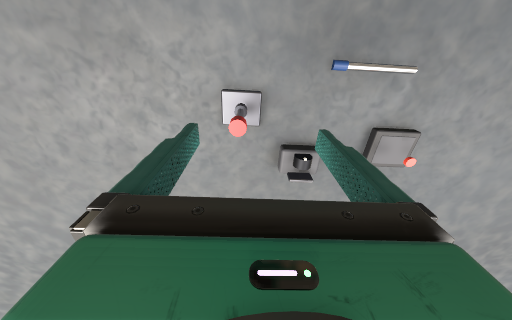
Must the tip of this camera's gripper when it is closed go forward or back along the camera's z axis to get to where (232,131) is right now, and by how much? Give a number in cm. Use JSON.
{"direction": "forward", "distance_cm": 10.8}

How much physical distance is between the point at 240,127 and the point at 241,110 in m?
0.089

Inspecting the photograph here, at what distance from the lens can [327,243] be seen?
0.202ft

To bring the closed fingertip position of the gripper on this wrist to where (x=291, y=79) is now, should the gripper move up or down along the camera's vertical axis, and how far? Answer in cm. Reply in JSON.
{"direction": "up", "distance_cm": 15.0}

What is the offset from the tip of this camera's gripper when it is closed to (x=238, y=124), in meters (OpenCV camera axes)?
(-0.032, -0.033, 0.103)

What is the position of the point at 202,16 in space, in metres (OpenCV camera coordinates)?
(-0.101, -0.271, 0.355)

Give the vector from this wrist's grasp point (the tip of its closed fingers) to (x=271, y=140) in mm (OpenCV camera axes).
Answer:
(37, -24, 273)

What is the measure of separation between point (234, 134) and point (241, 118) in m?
0.029

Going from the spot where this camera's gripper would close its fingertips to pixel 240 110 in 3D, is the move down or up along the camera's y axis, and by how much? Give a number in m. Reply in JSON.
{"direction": "up", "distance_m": 0.075}

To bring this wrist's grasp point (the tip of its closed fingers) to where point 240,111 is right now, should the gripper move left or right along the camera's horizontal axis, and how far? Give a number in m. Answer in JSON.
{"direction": "left", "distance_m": 0.034}

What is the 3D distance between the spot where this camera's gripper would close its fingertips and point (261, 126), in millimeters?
261

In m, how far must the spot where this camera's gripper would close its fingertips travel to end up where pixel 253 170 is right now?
0.320

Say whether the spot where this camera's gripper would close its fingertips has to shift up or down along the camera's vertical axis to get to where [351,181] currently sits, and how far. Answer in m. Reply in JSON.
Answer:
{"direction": "down", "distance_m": 0.041}

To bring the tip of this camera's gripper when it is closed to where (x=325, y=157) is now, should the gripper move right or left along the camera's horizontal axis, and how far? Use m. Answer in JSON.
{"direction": "right", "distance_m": 0.064}

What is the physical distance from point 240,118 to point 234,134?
0.093 ft

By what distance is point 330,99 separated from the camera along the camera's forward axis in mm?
434

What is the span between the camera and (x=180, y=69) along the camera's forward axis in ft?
1.304

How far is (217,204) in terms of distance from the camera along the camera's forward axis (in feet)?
0.248

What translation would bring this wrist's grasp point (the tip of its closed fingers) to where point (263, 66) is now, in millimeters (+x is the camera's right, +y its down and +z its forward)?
(13, -172, 192)

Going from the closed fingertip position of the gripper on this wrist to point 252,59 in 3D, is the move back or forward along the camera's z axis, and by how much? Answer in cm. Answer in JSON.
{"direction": "forward", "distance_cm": 18.5}
